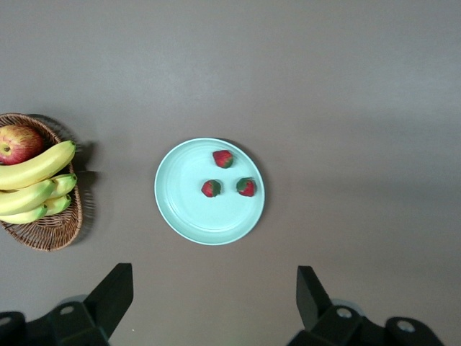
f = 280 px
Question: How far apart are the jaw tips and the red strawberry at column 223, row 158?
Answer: 13in

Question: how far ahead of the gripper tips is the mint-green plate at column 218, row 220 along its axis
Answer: 14in

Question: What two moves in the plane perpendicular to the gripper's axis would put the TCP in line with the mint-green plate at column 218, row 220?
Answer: left by 1in, down by 2in

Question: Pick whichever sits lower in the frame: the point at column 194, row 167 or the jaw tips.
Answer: the jaw tips

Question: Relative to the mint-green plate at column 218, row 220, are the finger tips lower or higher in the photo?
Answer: lower

